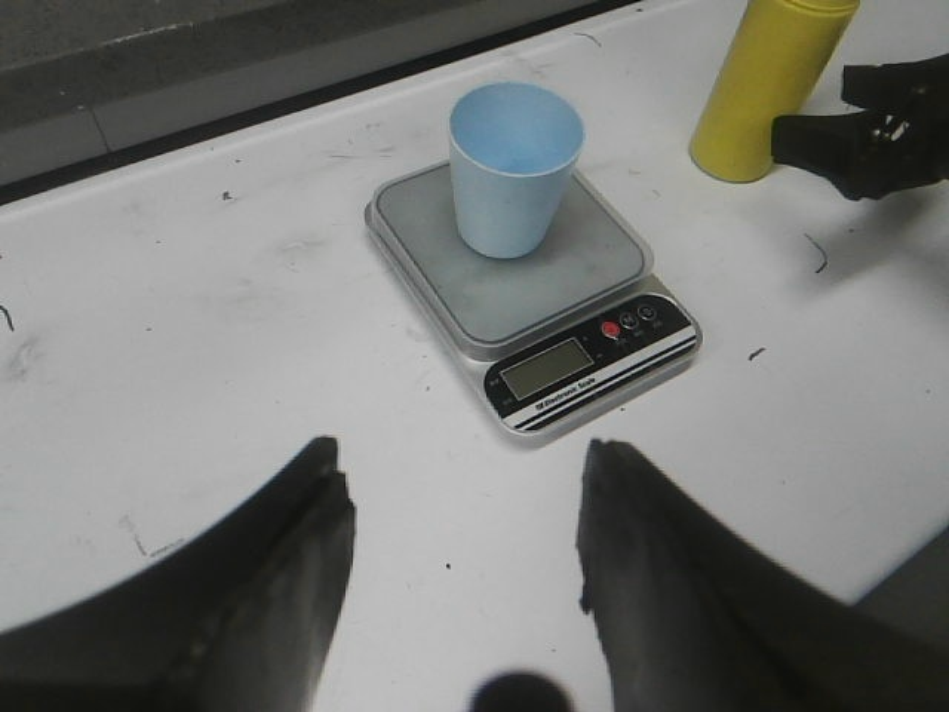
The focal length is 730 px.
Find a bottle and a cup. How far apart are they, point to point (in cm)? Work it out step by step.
Bottle: at (786, 40), depth: about 46.0 cm
Cup: at (515, 134), depth: about 43.5 cm
Offset in the image plane: about 18.3 cm
Depth offset = 46.0 - 43.5 = 2.5 cm
Total distance = sqrt(offset in the image plane^2 + depth offset^2) = sqrt(18.3^2 + 2.5^2) = 18.5 cm
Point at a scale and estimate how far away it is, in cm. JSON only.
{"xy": [561, 333], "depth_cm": 43.7}
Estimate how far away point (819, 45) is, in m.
0.46
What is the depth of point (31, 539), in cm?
36.8
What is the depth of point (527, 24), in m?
0.65
